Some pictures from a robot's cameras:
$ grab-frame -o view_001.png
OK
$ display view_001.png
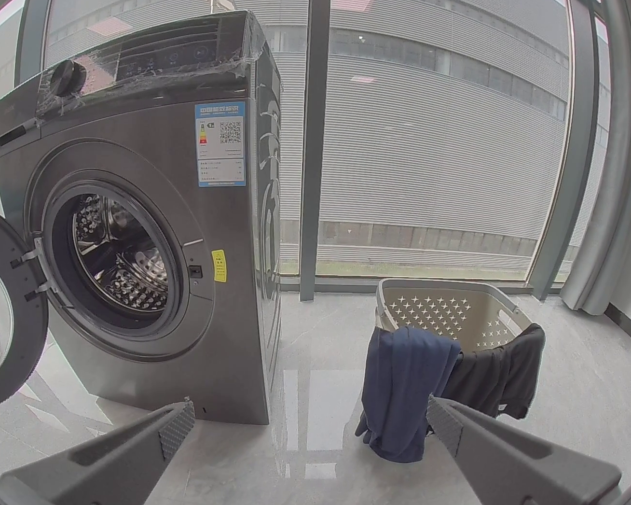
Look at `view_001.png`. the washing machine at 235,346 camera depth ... 17.2 in
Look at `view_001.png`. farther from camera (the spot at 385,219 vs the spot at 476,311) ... The spot at 385,219
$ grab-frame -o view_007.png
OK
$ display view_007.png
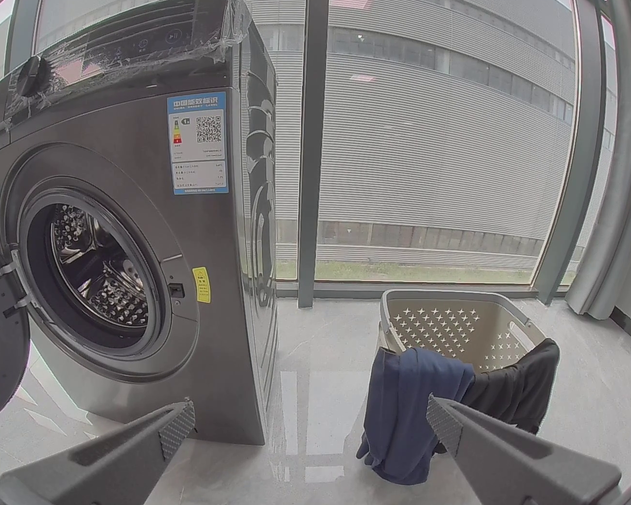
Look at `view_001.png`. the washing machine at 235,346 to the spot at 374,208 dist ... 36.9 in
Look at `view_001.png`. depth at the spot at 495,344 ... 23.0 in
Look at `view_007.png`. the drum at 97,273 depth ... 20.4 in
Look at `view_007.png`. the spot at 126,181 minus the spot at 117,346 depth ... -4.8 in
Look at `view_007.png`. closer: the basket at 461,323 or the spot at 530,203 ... The basket at 461,323
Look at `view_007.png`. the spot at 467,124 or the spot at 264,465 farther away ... The spot at 467,124
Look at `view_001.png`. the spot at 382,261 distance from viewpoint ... 50.7 in
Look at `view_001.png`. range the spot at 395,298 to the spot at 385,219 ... 24.7 in
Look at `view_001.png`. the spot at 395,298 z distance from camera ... 25.7 in
